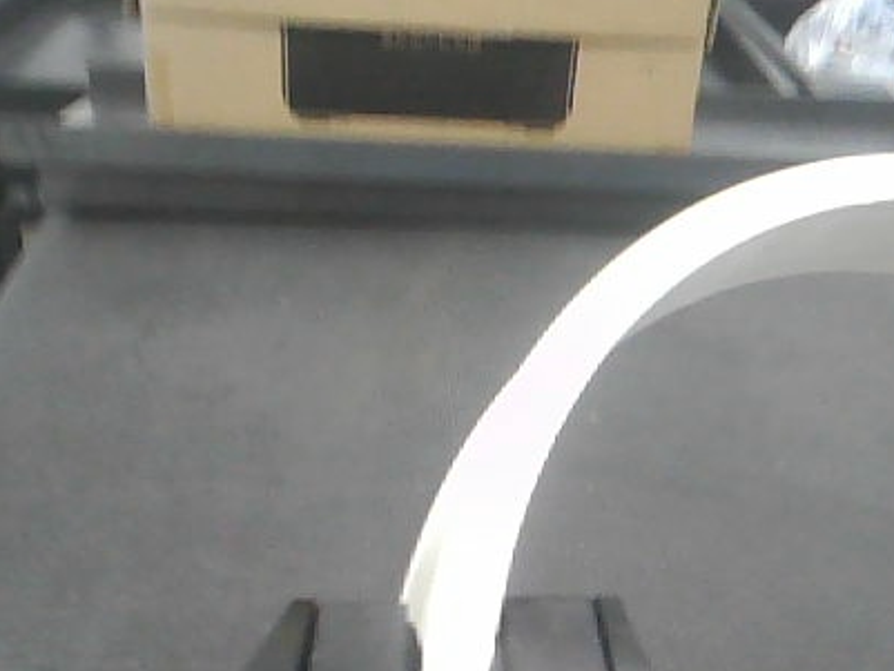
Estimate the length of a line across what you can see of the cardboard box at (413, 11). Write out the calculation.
Real size ≈ 45.8 cm
Endpoints: (143, 11), (712, 11)
Size in the image = 712 − 143 = 569 px
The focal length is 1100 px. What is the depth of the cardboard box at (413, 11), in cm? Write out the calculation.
Distance = focal length × real size / size in the image = 1100 × 45.8 / 569 = 88.5 cm
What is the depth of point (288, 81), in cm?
92.2
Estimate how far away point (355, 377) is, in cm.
76.3
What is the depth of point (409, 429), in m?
0.714
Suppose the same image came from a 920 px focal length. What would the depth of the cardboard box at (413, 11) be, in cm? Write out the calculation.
Distance = focal length × real size / size in the image = 920 × 45.8 / 569 = 74.1 cm
